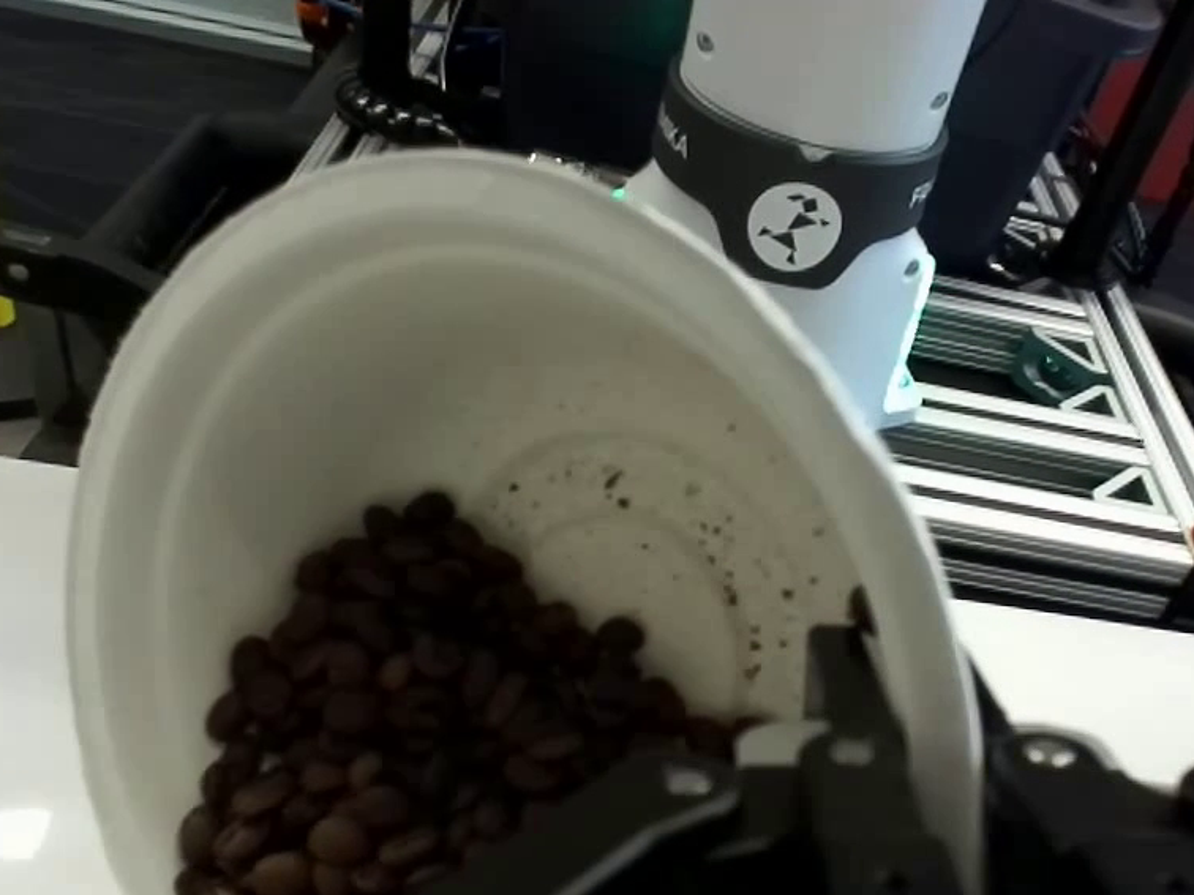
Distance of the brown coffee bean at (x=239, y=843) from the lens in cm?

19.3 cm

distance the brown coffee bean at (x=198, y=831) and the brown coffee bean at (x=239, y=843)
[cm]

1.0 cm

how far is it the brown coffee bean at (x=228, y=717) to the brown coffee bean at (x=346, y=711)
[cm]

2.3 cm

